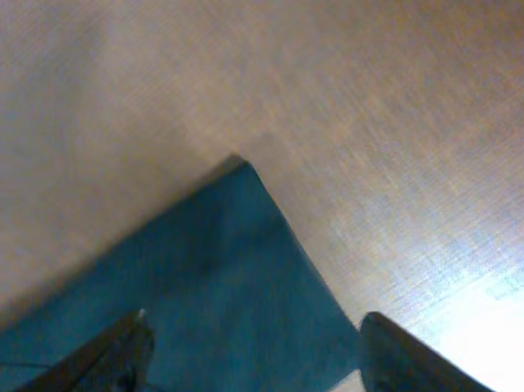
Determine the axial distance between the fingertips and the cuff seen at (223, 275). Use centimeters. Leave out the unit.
8.3
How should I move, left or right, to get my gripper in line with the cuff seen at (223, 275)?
left
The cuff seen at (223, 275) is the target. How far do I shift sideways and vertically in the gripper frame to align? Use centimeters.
left: 1.6, down: 4.5
